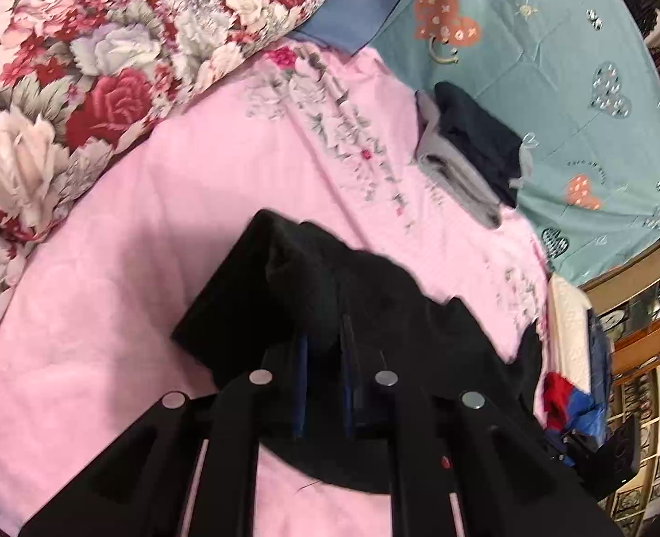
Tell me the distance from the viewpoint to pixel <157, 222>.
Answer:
It's 19 cm away.
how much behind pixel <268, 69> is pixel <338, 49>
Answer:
About 8 cm further away.
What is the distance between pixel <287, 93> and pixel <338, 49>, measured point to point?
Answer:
Roughly 18 cm.
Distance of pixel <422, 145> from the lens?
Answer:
Maybe 42 cm.
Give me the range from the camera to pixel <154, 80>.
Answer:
15 cm or so.
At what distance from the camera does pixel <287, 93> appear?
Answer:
I'd estimate 32 cm.
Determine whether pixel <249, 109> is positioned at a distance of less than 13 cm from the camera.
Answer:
No.
